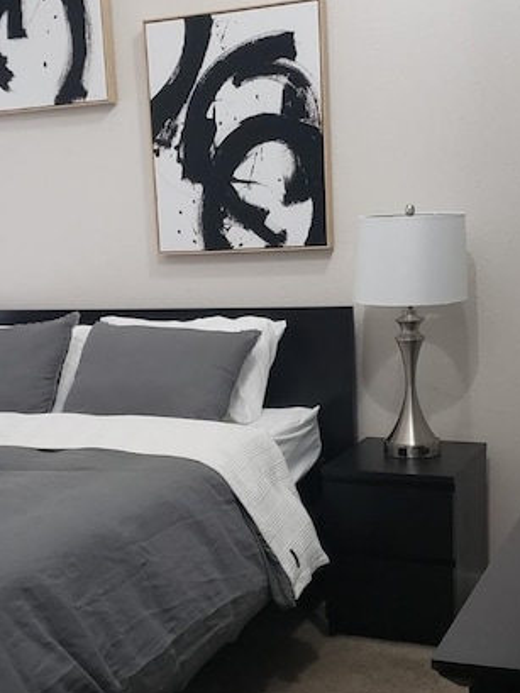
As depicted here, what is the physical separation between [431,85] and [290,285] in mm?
778

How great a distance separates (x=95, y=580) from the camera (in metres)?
2.30

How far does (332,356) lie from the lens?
3.72 metres

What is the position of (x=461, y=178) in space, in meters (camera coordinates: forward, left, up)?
(3.59, -0.62, 0.52)

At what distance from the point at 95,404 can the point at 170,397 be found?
264 millimetres

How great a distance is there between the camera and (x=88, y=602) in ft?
7.36

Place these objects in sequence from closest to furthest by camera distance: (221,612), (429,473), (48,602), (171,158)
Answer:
(48,602)
(221,612)
(429,473)
(171,158)

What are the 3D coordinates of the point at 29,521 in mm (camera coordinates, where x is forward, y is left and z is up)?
(2400, 486, -368)

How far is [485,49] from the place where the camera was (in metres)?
3.52

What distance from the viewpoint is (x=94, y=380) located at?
3.58 meters

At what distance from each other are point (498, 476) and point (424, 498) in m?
0.51

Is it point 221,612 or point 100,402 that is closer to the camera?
point 221,612

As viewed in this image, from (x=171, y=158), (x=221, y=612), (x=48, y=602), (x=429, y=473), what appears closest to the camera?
(x=48, y=602)

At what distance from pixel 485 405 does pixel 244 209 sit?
1.01 m

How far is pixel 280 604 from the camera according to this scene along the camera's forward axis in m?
3.01

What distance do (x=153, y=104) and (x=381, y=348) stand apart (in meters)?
1.14

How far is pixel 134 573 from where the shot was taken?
242cm

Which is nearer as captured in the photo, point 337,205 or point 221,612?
point 221,612

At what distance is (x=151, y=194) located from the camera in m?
4.02

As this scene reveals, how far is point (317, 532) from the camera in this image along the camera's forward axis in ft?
11.4

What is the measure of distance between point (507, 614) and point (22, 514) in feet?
4.71

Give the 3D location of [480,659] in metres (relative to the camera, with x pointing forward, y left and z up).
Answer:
(1.14, -0.22, -0.31)
